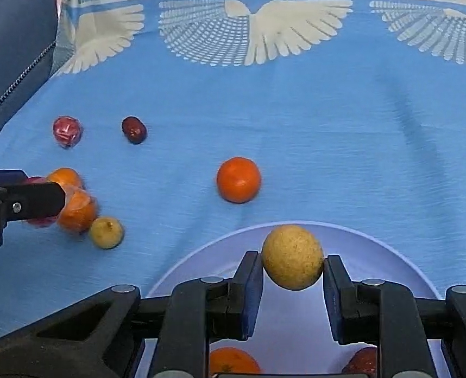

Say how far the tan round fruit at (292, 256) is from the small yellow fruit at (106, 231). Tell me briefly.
Roughly 8.6 inches in a straight line.
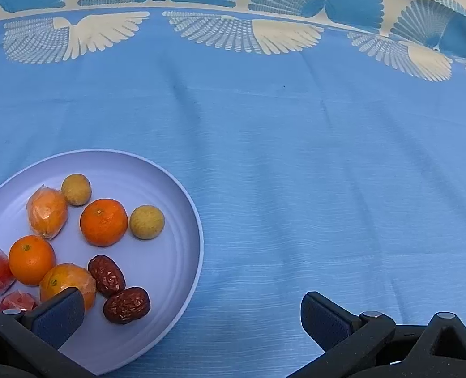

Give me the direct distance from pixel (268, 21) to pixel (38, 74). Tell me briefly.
Looks like 15.4 inches.
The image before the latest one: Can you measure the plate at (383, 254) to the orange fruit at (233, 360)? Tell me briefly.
Roughly 4.5 inches in a straight line.
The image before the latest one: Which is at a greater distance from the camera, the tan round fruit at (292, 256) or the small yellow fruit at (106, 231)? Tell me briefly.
Farther: the small yellow fruit
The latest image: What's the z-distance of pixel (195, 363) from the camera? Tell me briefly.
Around 7.7 inches.
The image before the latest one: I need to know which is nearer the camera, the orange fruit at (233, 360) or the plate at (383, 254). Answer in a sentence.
That's the orange fruit.
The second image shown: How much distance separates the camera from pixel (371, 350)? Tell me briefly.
2.8 inches or so.
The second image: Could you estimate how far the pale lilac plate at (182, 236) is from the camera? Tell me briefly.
9.9 inches or so.
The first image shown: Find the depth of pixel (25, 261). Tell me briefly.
Roughly 13.0 inches.
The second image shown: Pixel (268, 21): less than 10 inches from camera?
nope
